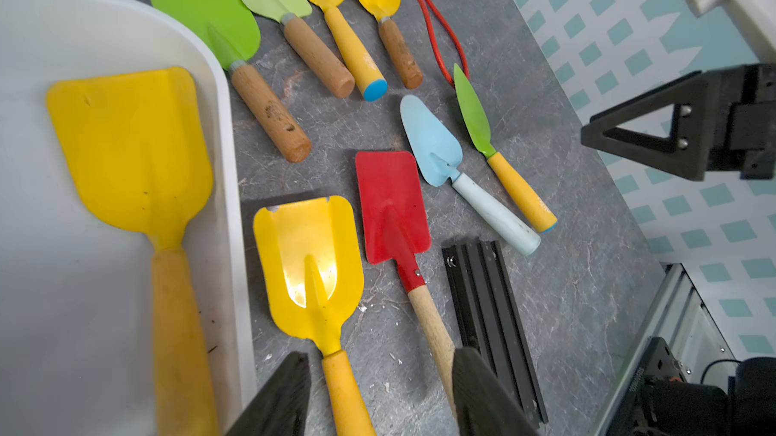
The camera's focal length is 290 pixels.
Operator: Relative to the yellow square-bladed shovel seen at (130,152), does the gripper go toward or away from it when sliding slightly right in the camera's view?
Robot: Away from.
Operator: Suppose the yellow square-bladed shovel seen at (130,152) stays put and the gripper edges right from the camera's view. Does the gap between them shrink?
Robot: No.
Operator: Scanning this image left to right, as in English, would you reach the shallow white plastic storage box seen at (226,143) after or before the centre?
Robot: Before.
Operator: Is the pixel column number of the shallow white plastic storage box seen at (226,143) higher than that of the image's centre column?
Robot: No.
